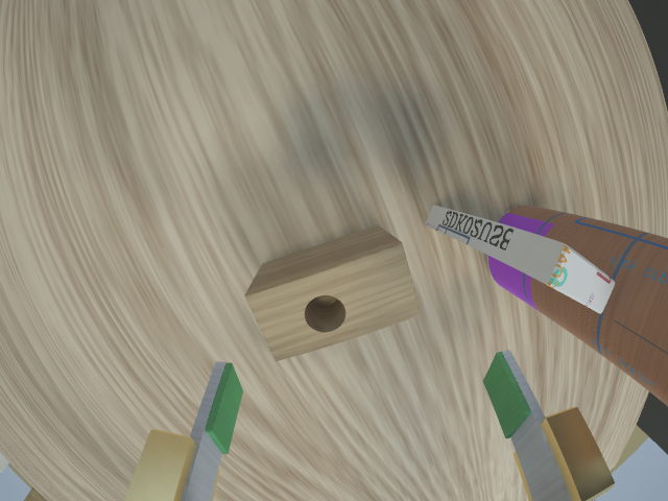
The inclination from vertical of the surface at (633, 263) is 0 degrees.
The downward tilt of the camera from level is 76 degrees.
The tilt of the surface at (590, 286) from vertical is 90 degrees.
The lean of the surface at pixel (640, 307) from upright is 0 degrees.
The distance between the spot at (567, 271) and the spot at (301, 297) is 9cm.
